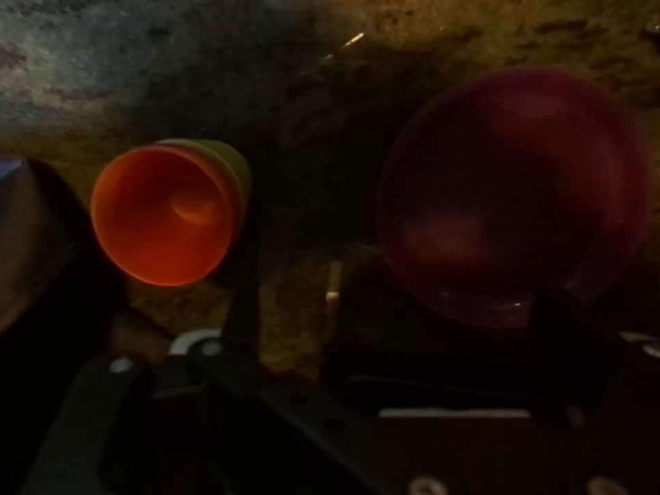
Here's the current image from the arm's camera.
Find the dark red bowl. Give the pixel, then the depth in cm.
(515, 192), 38 centimeters

